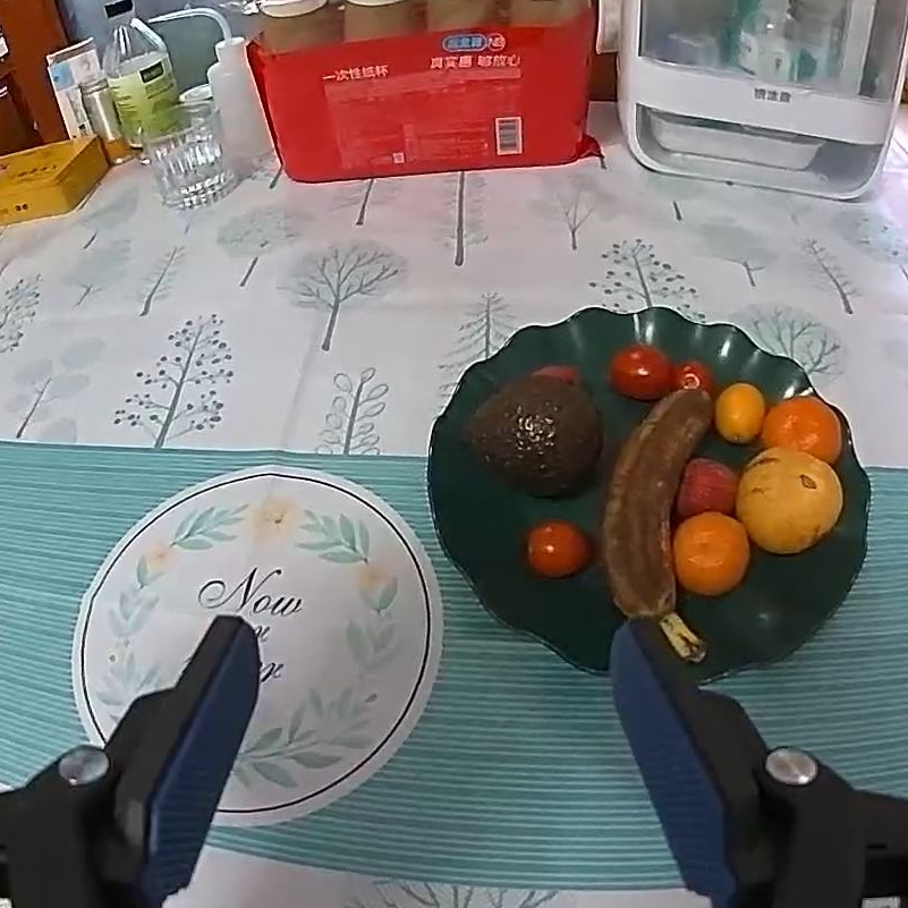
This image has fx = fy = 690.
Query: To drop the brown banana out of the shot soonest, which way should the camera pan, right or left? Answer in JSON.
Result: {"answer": "left"}
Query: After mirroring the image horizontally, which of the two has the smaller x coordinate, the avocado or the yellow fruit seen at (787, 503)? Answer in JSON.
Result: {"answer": "the yellow fruit"}
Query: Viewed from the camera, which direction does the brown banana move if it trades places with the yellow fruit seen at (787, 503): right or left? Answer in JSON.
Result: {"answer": "right"}
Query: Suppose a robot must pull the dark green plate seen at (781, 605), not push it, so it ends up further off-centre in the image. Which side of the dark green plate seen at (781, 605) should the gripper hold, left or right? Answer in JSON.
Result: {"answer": "right"}
